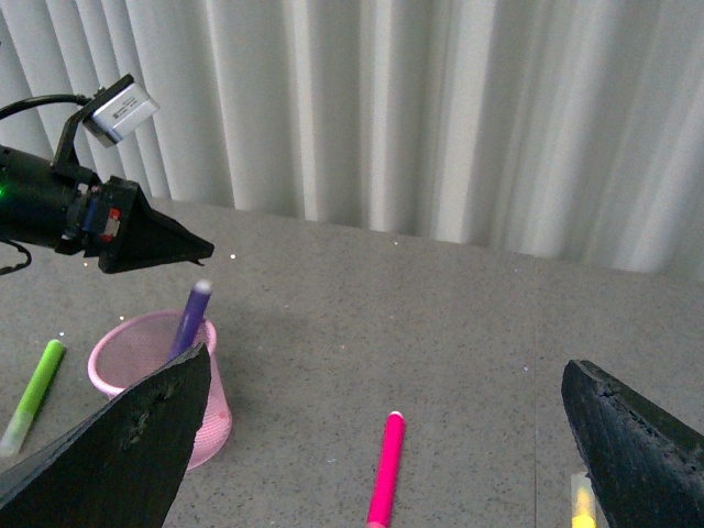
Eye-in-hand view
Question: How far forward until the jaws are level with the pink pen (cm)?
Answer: ~11.5 cm

